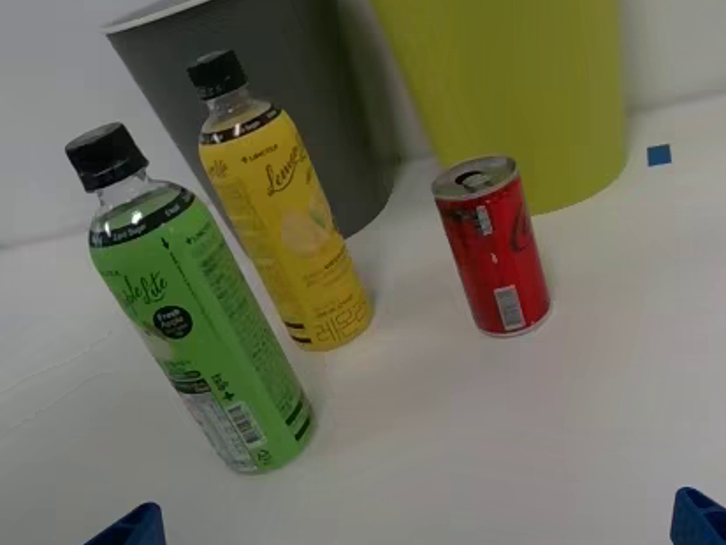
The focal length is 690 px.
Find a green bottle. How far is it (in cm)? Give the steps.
Position in the image: (196, 324)
Endpoints: (93, 130), (278, 468)
Span in pixels = √((278 − 93)² + (468 − 130)²) = 385 px
True span ≈ 20.8 cm
Distance = focal length × true span / span in pixels = 690 × 20.8 / 385 = 37.3 cm
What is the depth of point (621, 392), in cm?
37.6
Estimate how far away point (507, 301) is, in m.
0.43
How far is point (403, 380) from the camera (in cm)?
44.2
